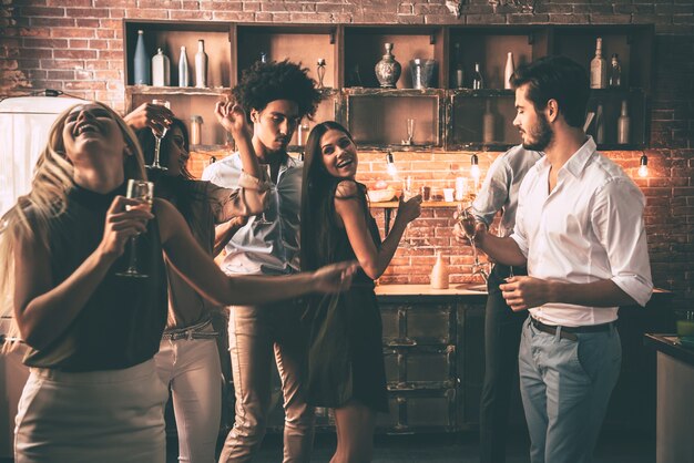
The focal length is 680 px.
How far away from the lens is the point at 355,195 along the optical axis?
8.27 feet

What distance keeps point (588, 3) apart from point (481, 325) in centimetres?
255

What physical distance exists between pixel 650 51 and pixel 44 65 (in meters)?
4.25

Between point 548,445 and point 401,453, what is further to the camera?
point 401,453

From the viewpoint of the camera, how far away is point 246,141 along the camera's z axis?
8.42 feet

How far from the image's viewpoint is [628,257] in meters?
2.02

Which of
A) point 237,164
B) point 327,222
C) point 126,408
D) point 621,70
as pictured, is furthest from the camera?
point 621,70

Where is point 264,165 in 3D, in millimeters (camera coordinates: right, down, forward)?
(-346, -276, 2861)

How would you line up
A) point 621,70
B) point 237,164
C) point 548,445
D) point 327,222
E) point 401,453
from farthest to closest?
point 621,70
point 401,453
point 237,164
point 327,222
point 548,445

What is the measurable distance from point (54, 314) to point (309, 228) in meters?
1.26

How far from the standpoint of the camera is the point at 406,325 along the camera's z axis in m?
4.28

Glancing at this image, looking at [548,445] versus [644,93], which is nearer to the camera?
[548,445]

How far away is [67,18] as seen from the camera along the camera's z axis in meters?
4.80

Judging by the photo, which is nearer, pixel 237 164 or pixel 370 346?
pixel 370 346

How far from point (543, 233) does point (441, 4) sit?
10.5 feet

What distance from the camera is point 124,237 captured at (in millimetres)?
1438

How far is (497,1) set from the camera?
16.3 feet

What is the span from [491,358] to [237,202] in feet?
5.58

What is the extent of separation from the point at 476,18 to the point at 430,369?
2555 millimetres

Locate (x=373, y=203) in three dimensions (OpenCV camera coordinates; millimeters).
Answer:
(181, -197, 4758)

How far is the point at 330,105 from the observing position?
4781 millimetres

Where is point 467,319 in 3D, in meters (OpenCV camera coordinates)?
(0.75, 0.55, 4.27)

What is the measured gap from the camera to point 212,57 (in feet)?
16.2
